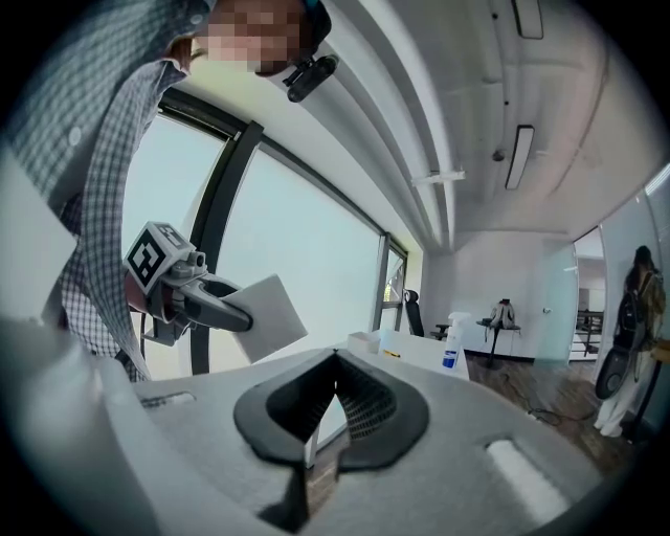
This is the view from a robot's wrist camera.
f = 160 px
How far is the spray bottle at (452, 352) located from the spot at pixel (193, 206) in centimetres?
About 121.5cm
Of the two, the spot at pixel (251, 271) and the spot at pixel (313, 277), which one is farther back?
The spot at pixel (313, 277)
